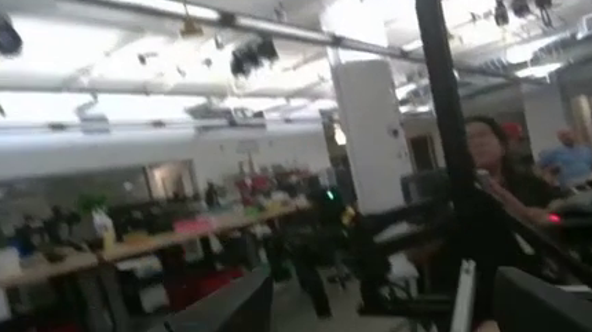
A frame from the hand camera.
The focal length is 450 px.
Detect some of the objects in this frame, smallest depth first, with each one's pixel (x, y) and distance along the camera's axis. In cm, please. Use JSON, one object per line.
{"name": "white column", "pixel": [547, 109], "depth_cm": 456.1}
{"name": "black ceiling spotlight", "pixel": [251, 55], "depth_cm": 485.9}
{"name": "black ceiling spotlight", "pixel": [238, 68], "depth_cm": 489.3}

